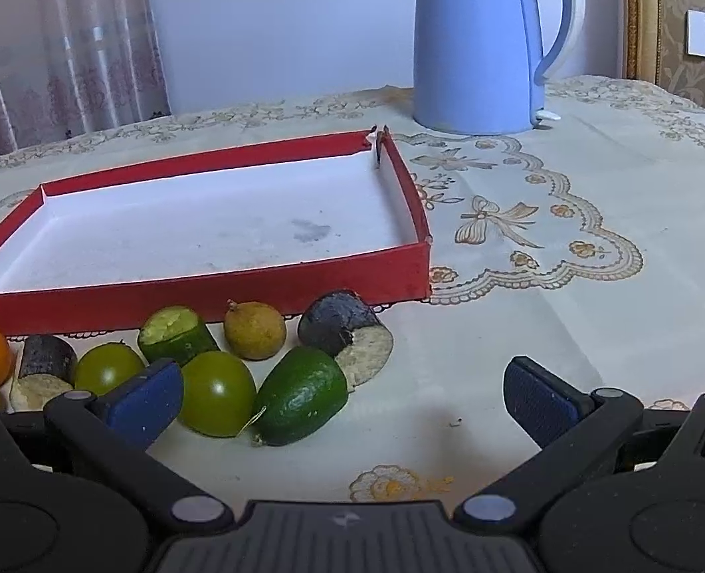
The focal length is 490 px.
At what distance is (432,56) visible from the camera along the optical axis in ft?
1.586

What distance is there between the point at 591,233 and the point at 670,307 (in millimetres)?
89

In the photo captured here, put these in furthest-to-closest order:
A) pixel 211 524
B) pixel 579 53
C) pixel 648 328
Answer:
pixel 579 53, pixel 648 328, pixel 211 524

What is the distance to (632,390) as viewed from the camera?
191 millimetres

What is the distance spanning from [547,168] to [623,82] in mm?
481

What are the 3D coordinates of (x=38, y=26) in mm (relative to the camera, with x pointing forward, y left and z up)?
(890, 751, 601)

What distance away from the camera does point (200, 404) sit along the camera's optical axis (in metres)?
0.186

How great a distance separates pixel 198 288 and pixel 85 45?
1.202 m

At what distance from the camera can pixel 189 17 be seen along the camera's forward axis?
1.152 m

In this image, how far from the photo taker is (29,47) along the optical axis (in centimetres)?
87.7

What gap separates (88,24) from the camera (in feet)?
3.421

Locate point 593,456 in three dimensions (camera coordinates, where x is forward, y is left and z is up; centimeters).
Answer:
(6.8, -3.7, -2.7)

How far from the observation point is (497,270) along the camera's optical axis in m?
0.281

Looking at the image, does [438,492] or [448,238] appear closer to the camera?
[438,492]

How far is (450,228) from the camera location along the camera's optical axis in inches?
12.87

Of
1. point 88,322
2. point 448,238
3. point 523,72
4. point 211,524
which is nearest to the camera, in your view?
point 211,524

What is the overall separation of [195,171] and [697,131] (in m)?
0.575

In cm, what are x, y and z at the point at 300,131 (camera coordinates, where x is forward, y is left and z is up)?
(54.3, 5.9, 17.5)

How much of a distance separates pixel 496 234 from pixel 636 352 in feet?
0.429

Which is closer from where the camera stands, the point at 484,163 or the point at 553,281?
the point at 553,281

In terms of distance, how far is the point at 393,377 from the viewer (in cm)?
22.0

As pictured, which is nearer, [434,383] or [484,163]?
[434,383]

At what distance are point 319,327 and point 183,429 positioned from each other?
0.243ft
